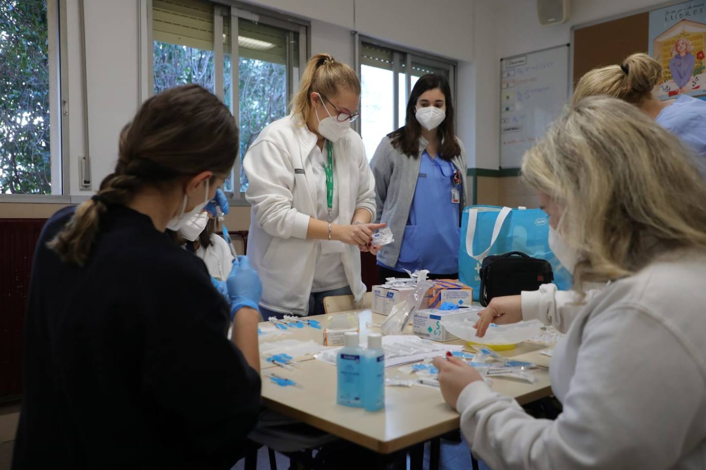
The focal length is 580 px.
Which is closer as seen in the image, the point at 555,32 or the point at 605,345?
the point at 605,345

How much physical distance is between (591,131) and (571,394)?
47 cm

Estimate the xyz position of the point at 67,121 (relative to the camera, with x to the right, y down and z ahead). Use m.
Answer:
(-1.60, -0.63, 3.24)

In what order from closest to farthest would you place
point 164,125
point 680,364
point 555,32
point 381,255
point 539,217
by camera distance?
point 680,364 → point 164,125 → point 539,217 → point 381,255 → point 555,32

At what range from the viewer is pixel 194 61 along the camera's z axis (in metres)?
3.88

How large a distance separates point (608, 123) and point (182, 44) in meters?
3.35

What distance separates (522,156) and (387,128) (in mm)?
4140

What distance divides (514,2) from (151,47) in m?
3.65

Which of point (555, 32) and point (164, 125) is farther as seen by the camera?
point (555, 32)

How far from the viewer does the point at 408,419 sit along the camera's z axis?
1169 mm

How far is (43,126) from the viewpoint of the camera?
10.7 feet

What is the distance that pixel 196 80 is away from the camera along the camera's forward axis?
390 cm

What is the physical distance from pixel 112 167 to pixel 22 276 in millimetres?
2277

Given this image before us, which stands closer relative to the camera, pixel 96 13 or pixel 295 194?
pixel 295 194

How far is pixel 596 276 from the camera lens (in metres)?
0.98

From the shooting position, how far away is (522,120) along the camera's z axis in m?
5.62

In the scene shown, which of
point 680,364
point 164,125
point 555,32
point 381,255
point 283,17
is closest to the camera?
point 680,364

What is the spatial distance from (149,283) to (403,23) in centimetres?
453

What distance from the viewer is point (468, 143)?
18.6ft

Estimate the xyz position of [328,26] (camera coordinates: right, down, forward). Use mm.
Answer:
(-191, -1634, 4523)

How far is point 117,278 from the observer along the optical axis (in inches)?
37.0

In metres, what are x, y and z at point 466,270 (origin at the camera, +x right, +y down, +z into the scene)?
(0.52, 0.16, 2.65)

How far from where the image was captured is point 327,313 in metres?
2.26
